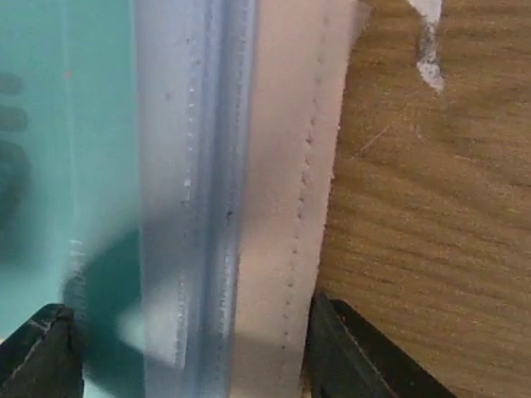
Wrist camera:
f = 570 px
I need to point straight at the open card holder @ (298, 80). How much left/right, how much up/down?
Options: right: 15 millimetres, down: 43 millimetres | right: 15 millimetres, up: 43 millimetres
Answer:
right: 15 millimetres, up: 43 millimetres
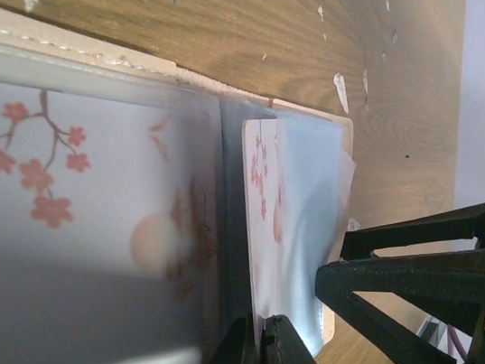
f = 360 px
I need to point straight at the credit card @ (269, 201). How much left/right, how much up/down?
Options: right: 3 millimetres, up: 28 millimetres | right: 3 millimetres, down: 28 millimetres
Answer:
right: 3 millimetres, up: 28 millimetres
